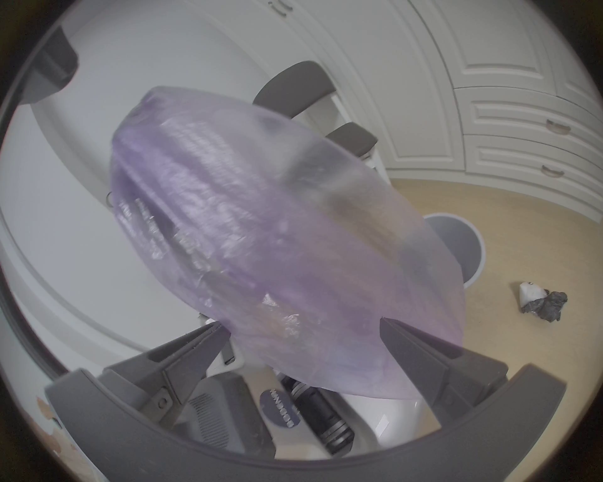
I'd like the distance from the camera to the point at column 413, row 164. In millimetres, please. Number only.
687

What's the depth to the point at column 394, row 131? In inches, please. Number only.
24

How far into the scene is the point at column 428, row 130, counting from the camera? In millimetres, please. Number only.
481

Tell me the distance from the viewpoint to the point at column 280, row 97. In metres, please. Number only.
0.58

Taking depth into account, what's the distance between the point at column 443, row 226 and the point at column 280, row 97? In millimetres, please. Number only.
813

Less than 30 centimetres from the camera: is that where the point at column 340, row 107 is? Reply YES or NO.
NO.

